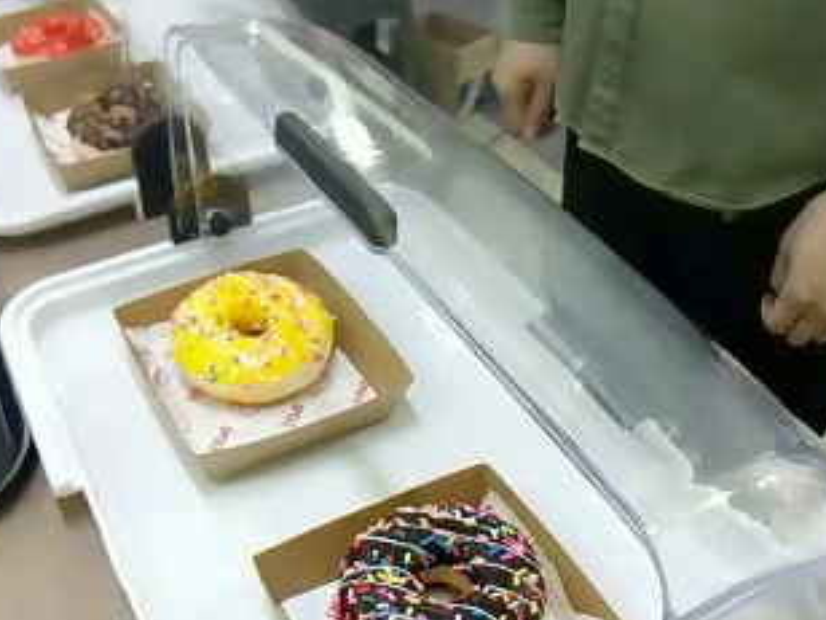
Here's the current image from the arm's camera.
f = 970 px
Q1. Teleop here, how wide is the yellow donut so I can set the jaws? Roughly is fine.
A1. 90 mm, roughly.

